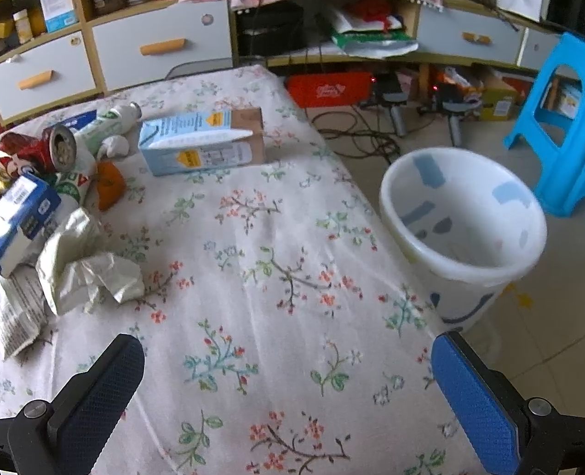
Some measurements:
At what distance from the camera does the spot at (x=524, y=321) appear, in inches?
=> 20.2 inches.
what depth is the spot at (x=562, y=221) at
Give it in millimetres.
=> 690 millimetres.
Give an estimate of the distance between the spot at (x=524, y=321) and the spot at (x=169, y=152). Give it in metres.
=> 0.672 metres.
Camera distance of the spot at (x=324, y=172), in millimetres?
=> 313 millimetres.
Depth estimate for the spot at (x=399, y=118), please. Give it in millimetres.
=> 904 millimetres.
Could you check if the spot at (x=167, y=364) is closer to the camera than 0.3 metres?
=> Yes.
